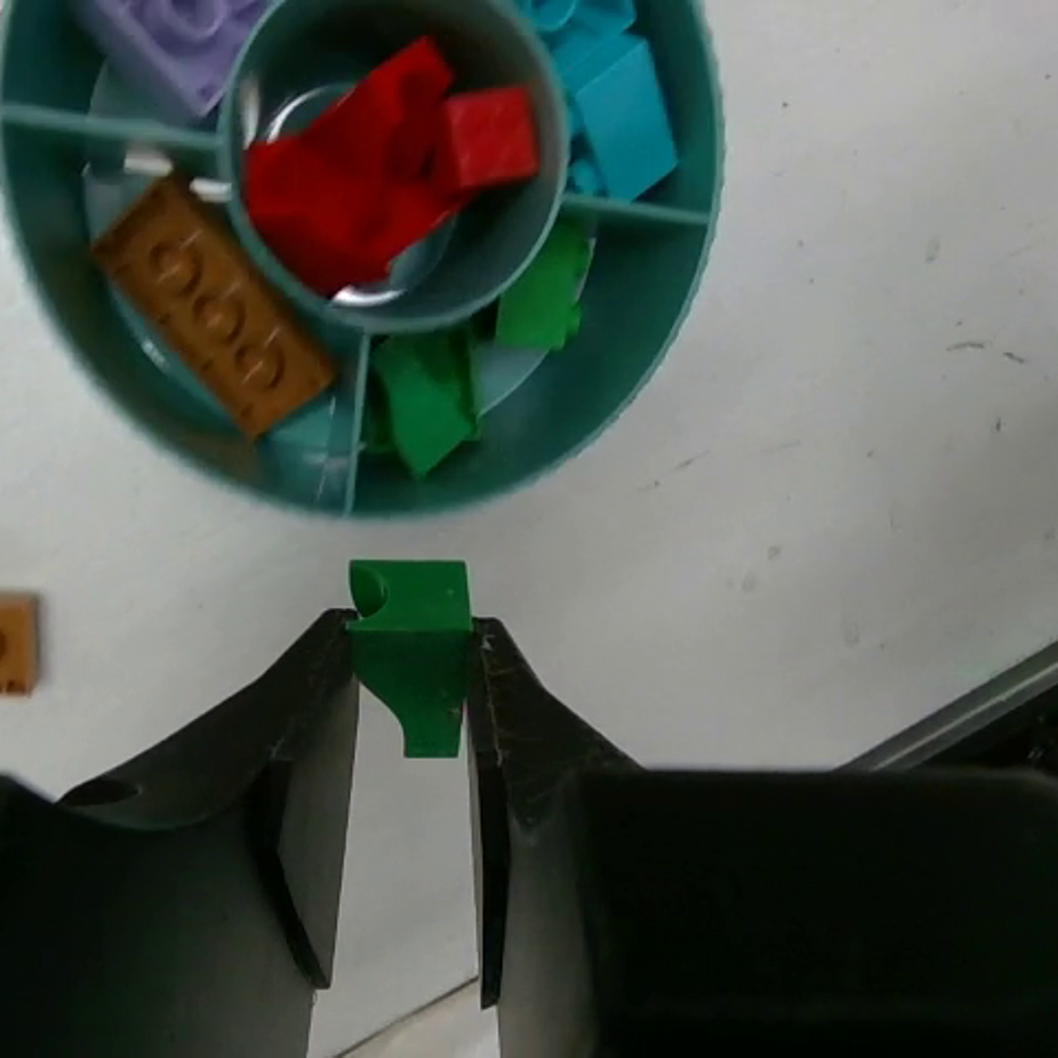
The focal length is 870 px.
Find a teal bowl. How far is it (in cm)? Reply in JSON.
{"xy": [307, 468], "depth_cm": 23.1}
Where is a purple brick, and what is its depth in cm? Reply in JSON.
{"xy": [175, 49], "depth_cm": 17.9}
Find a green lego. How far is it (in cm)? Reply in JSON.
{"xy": [408, 633], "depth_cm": 13.3}
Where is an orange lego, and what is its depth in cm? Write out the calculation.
Location: (168, 254)
Endpoints: (131, 210), (301, 407)
Span in the image = √((301 - 131)² + (407 - 210)²) = 260 px
True span ≈ 6.4 cm
Depth = focal length · true span / span in the image = 870 · 6.4 / 260 = 21.4 cm
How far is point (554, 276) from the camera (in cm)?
22.0
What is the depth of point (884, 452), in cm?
32.4
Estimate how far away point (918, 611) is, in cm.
34.8
